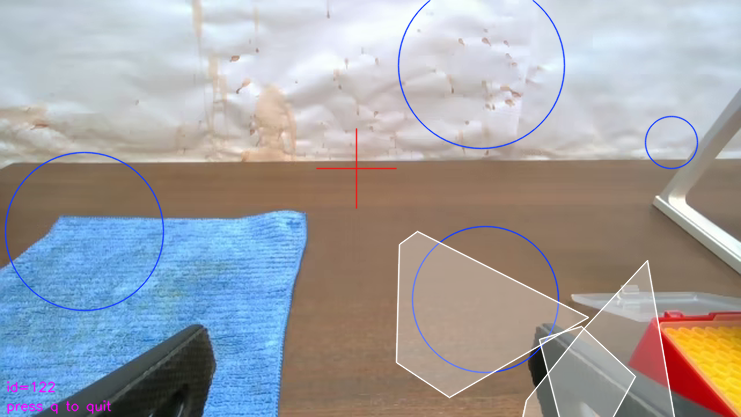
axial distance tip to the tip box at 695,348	112 millimeters
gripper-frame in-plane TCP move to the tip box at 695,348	right 201 millimeters, down 106 millimeters
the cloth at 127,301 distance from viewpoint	331 millimeters
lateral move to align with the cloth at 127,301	left 220 millimeters
